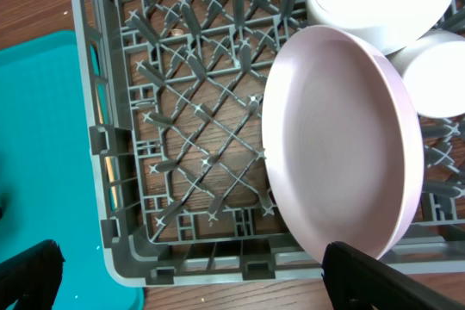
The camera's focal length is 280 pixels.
Q1. After going 9 cm forward, am I still short of the pale pink bowl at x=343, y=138?
A1. Yes.

Q2. am i left of the pale pink bowl
A2. Yes.

